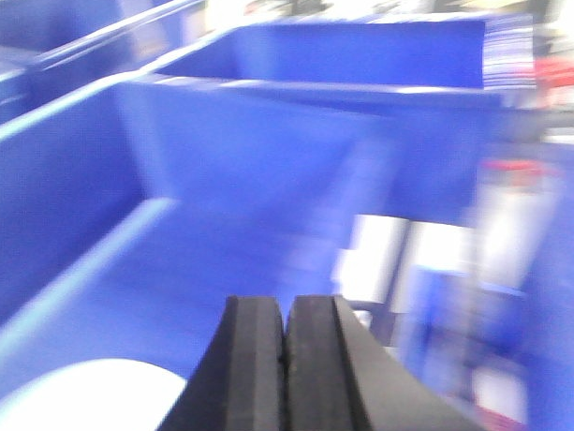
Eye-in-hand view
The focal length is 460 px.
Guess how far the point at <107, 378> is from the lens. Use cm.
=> 35.8 cm
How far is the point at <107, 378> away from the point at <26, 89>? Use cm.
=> 43.3 cm
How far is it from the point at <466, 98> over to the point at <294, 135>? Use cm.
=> 18.2 cm
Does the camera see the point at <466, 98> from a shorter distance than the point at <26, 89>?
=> yep
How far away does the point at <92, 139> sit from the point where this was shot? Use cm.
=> 54.4 cm
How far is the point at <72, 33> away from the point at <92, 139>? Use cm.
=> 61.3 cm
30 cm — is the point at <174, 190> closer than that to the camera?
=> nope
